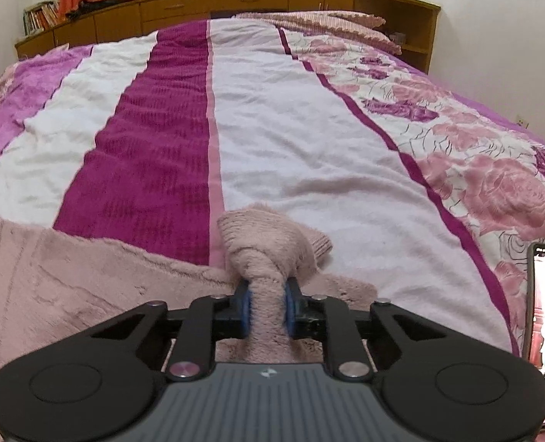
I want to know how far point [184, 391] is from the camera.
48 mm
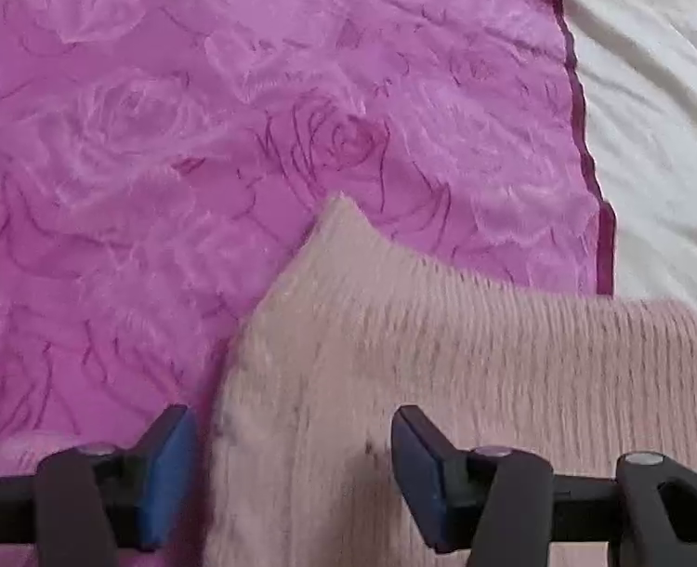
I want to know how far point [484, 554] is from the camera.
73 mm
